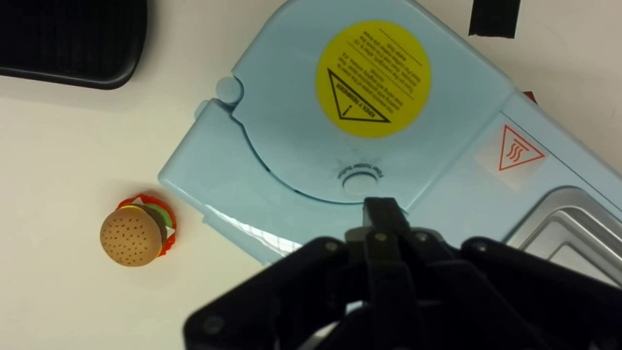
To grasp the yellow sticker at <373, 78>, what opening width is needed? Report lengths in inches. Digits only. 2.6
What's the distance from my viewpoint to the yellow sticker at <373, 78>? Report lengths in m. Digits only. 0.206
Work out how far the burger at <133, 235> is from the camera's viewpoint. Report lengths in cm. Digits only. 39.1
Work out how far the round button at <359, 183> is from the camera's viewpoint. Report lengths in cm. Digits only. 21.6
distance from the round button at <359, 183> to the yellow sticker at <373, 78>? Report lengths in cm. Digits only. 6.2
